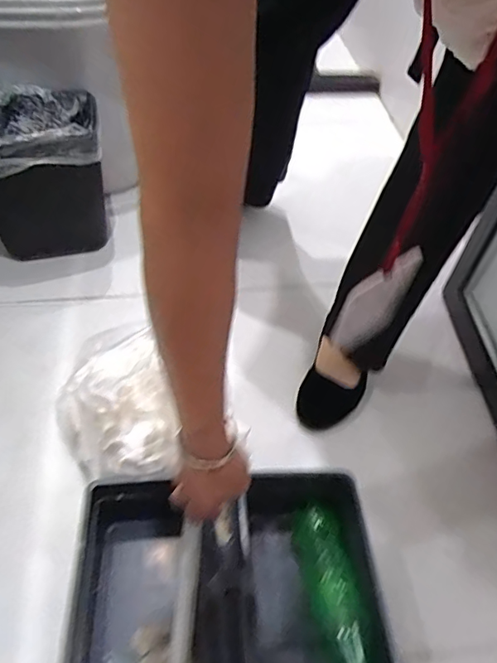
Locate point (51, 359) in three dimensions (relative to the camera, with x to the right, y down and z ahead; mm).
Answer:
(-326, 45, 832)

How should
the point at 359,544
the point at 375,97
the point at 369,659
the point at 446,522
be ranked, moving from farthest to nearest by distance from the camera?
the point at 375,97, the point at 446,522, the point at 359,544, the point at 369,659

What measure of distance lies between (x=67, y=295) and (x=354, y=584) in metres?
0.642

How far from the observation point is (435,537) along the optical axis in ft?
2.304

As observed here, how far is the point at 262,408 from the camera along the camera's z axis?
785mm

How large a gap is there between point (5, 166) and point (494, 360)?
809 mm

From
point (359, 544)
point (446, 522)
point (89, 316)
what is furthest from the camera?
point (89, 316)

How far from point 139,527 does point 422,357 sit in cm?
50.6

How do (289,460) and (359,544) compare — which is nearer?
(359,544)

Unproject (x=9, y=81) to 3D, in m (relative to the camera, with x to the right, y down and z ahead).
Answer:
(-0.407, -0.425, 0.835)

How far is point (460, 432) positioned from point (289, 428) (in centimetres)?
25.7

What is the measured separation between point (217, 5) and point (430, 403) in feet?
2.313

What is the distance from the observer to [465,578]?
668 mm

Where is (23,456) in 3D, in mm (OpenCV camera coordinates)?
(-326, 180, 733)

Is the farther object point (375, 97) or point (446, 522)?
point (375, 97)

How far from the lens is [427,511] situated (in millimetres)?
725

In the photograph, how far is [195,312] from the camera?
1.116 feet

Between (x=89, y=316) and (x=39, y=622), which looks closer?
(x=39, y=622)

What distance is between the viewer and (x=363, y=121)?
4.492ft

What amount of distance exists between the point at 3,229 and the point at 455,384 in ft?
2.553

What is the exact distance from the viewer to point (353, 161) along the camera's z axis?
139.5 cm

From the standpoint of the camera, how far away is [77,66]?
33.57 inches

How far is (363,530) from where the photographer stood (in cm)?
61.0
